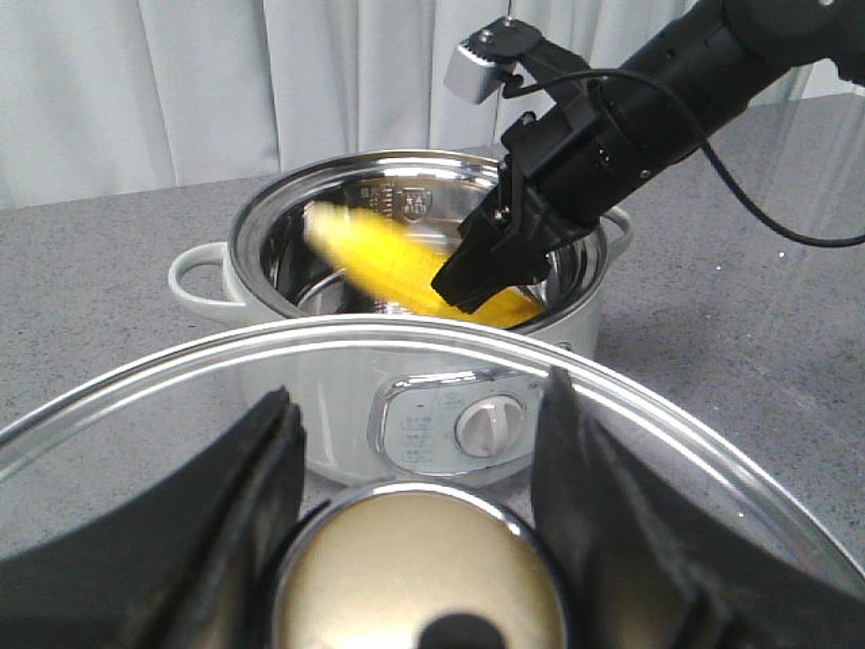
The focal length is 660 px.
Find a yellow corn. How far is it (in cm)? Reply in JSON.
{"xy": [388, 264], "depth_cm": 43.8}
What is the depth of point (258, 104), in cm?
71.9
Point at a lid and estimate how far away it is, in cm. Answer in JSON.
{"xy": [95, 446], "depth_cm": 43.2}
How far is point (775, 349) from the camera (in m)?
0.546
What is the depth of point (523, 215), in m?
0.348
